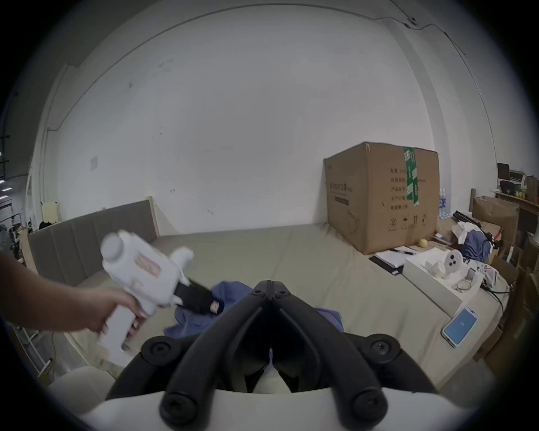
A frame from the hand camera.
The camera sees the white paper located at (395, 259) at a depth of 495 millimetres.
